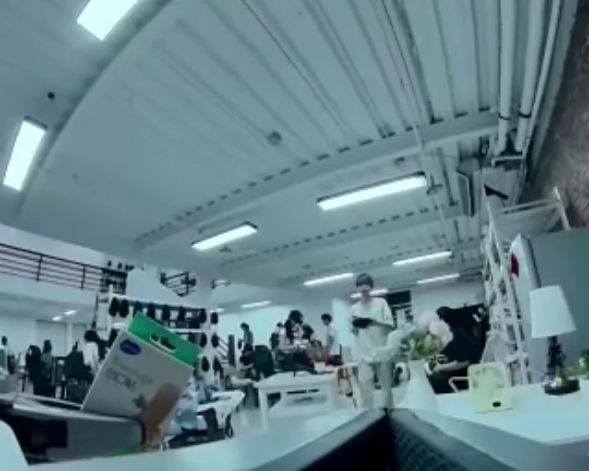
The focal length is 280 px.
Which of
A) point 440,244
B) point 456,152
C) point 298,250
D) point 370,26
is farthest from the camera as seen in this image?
point 298,250

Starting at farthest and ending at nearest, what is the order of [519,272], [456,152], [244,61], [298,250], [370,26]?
[298,250], [456,152], [244,61], [370,26], [519,272]

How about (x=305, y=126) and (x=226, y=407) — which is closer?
(x=226, y=407)

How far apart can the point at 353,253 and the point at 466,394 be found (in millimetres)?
3516

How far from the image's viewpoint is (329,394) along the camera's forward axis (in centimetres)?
179.4

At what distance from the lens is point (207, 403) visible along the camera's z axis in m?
1.89

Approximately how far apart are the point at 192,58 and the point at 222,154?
108.9cm

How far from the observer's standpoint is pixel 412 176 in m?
2.48

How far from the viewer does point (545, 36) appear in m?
1.01

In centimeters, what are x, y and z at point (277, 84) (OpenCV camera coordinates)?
(-17.2, -114.6, 209.6)

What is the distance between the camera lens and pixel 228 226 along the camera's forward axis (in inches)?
164.80

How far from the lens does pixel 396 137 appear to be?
8.101 feet

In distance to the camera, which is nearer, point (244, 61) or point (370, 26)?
point (370, 26)

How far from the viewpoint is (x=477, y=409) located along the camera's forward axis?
62.3cm

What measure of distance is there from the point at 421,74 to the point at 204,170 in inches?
91.78

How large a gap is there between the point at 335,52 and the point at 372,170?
1.50 m

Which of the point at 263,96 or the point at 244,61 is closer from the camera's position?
the point at 244,61

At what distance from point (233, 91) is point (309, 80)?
58.4 cm

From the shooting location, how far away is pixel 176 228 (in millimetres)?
4092

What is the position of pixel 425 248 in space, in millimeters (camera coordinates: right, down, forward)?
(1991, 168, 3950)

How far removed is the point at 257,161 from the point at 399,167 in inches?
60.06

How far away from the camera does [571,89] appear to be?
108.8cm

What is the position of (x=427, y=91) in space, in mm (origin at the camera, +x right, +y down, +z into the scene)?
(995, -1215, 1992)
